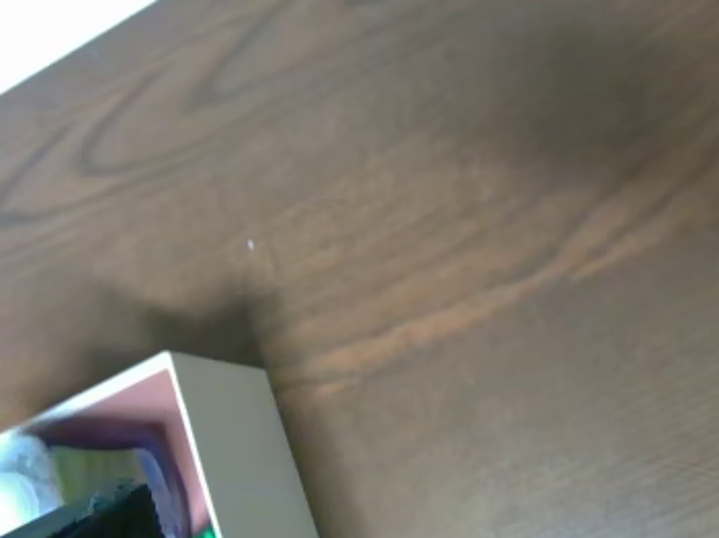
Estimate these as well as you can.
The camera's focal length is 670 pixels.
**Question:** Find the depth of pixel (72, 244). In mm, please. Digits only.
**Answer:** 527

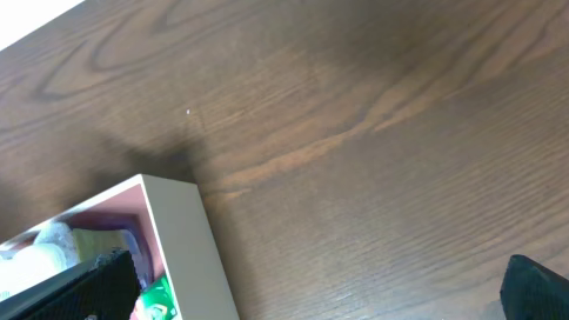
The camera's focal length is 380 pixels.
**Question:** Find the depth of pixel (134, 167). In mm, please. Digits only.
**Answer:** 462

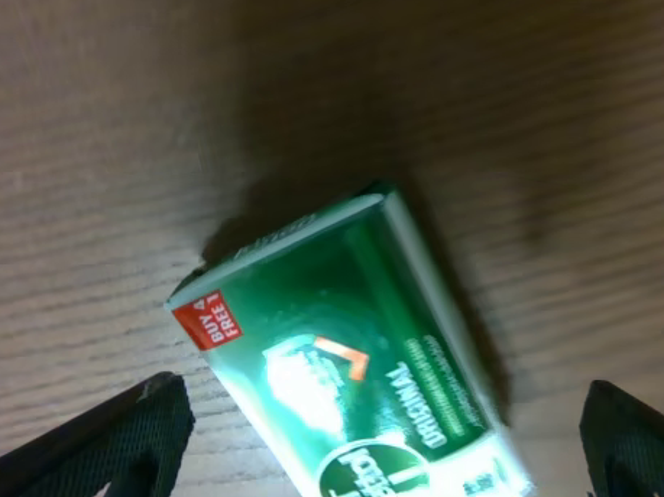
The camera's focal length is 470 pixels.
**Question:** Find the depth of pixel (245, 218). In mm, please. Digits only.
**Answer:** 123

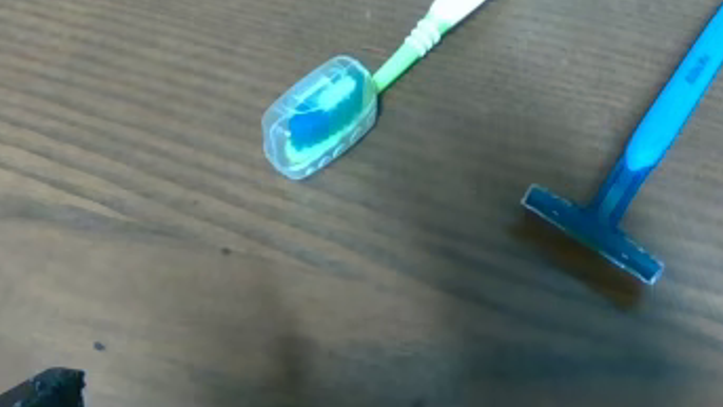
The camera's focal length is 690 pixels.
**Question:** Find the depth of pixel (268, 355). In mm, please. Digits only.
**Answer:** 188

